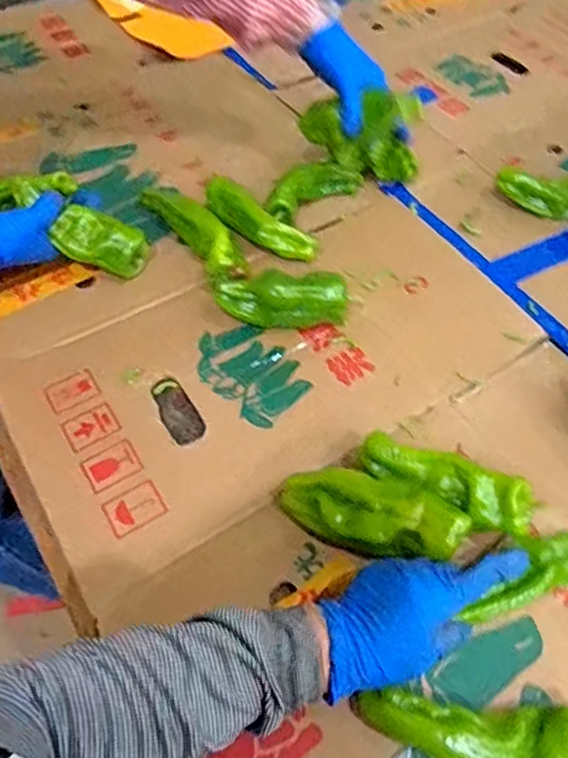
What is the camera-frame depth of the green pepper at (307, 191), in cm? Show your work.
Edge pixels: (270, 214), (356, 171)
True size across the line of sight: about 12.6 cm
Size in the image = sqrt((356 - 270)^2 + (214 - 171)^2) = 96 px
Focal length: about 600 px
Distance from the camera = focal length * true size / size in the image = 600 * 12.6 / 96 = 78.8 cm
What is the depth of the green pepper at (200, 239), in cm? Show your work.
Edge pixels: (159, 187), (239, 277)
True size across the line of sight: about 14.7 cm
Size in the image = sqrt((239 - 159)^2 + (277 - 187)^2) = 120 px
Distance from the camera = focal length * true size / size in the image = 600 * 14.7 / 120 = 73.5 cm
